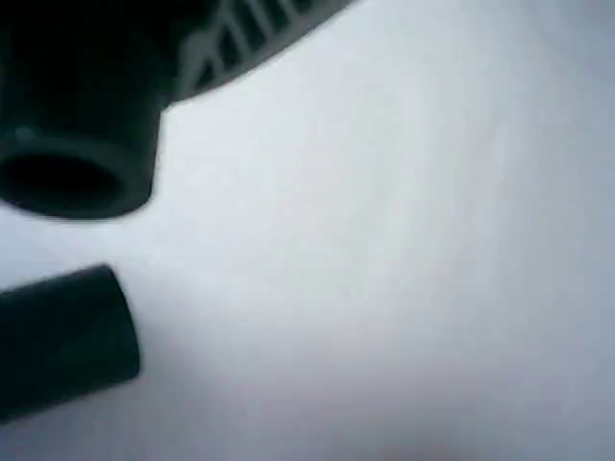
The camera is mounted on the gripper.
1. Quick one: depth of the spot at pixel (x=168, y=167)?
18.2 centimetres
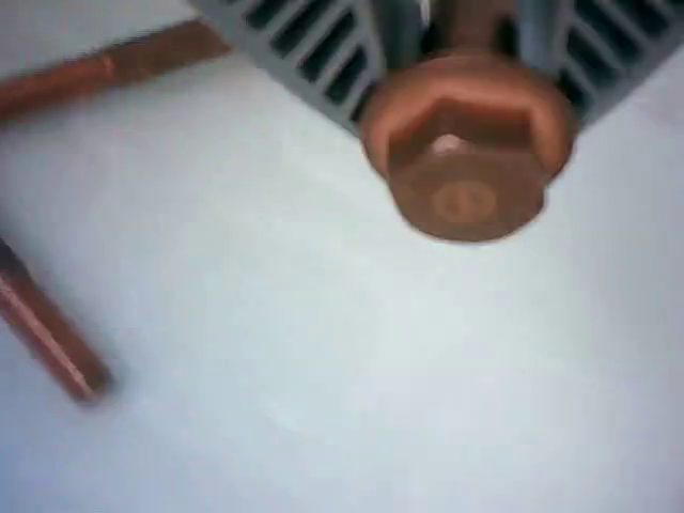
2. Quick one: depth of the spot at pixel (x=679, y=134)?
19.5 centimetres
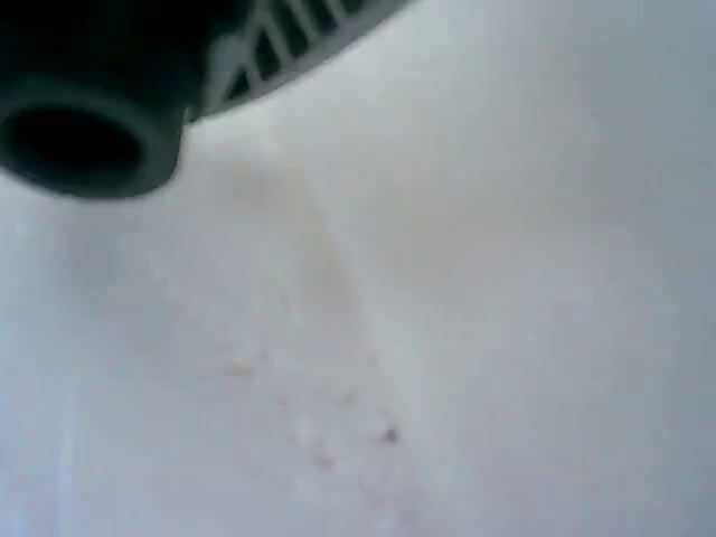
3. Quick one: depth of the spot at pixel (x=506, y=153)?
14.7 centimetres
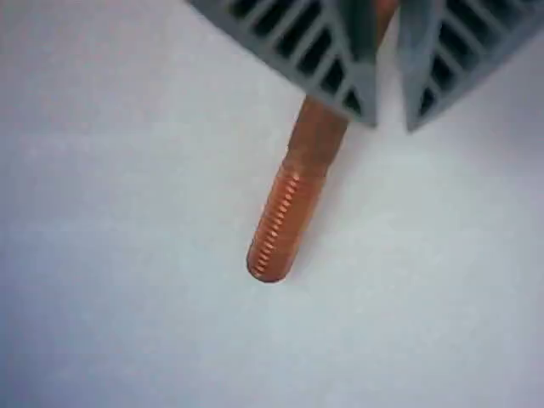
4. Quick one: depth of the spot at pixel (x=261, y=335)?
15.4 centimetres
